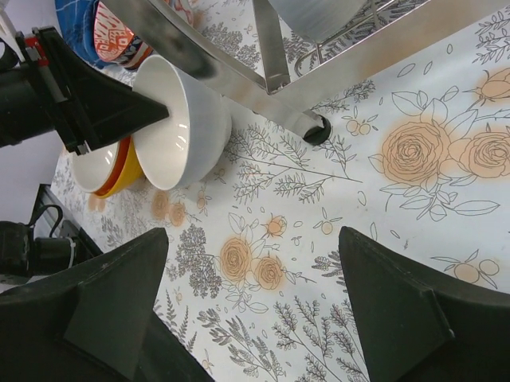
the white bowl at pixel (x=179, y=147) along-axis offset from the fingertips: 16.6 centimeters
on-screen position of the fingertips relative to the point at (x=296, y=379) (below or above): above
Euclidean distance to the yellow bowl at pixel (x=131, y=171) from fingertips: 26.7 centimeters
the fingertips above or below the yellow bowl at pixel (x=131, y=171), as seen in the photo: below
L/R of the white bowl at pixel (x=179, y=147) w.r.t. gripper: left
